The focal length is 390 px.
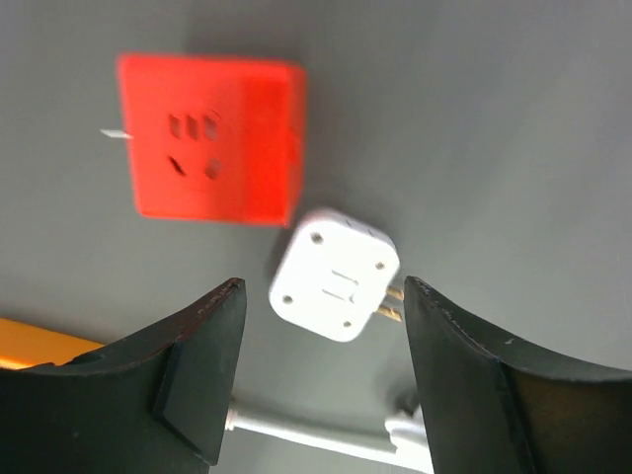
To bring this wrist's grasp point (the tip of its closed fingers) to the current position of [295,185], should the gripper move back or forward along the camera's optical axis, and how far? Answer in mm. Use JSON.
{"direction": "forward", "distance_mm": 21}

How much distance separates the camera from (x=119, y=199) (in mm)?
212

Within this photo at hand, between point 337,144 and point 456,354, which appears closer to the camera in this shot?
point 456,354

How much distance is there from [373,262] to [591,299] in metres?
0.128

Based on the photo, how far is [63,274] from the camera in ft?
0.763

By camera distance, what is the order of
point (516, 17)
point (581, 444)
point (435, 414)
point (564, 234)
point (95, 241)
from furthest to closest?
point (95, 241) > point (564, 234) > point (516, 17) > point (435, 414) > point (581, 444)

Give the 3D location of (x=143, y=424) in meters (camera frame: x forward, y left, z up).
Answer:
(0.068, 0.032, -0.033)

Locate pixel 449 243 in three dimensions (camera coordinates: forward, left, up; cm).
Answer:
(20.8, -6.9, -0.3)

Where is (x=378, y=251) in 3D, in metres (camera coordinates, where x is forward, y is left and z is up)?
(0.196, -0.029, -0.007)

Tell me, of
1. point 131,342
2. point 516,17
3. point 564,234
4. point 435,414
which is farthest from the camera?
point 564,234

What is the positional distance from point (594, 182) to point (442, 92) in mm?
90

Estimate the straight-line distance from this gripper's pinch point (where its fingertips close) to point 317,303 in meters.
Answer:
0.062

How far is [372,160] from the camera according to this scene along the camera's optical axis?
0.194m

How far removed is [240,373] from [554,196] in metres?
0.212

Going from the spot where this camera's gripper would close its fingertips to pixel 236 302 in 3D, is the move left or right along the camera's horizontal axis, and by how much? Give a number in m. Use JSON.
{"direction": "left", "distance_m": 0.030}

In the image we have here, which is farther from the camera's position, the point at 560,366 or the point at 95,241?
the point at 95,241

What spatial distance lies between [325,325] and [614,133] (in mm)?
172

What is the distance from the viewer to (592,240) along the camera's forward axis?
202 mm

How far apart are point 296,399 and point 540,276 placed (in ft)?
0.554

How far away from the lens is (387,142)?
0.624 ft

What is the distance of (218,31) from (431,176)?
123 millimetres

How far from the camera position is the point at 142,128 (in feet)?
0.446

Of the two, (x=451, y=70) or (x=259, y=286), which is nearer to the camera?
(x=451, y=70)

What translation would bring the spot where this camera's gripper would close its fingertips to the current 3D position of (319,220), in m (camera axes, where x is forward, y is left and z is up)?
(0.042, 0.002, 0.028)

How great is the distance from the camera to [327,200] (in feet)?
0.668

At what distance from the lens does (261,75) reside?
0.128 meters

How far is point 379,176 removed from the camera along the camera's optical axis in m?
0.197
